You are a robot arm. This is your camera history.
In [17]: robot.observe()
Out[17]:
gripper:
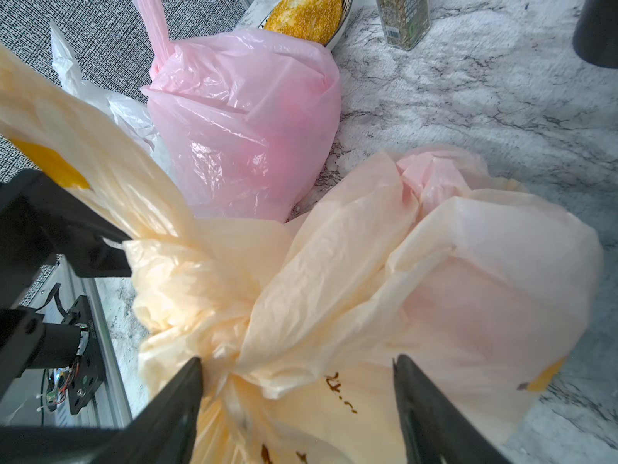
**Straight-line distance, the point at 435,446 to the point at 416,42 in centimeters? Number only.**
40.2

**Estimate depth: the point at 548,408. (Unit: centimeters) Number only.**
17.7

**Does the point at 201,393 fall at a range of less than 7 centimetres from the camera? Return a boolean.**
false

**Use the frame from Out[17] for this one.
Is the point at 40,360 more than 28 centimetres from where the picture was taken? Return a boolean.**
true

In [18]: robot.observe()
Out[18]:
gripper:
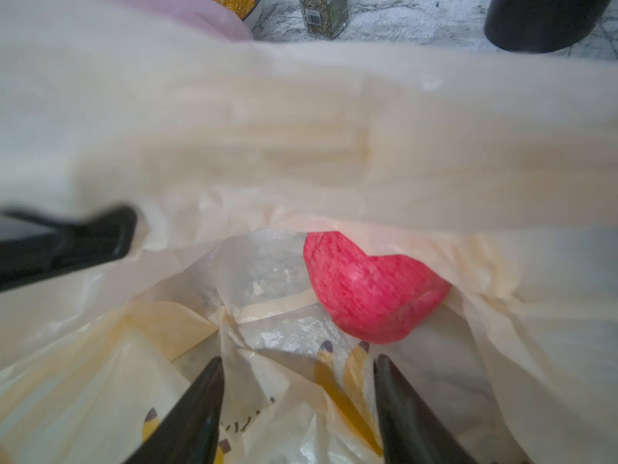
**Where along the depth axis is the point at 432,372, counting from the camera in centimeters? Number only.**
14.9

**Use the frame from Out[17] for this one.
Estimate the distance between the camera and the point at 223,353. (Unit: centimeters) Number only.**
9.8

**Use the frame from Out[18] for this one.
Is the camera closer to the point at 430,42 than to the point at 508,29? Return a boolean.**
false

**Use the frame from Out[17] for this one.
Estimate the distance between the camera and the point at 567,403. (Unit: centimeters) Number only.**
17.4

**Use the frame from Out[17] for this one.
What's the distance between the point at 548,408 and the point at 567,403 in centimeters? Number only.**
1.1

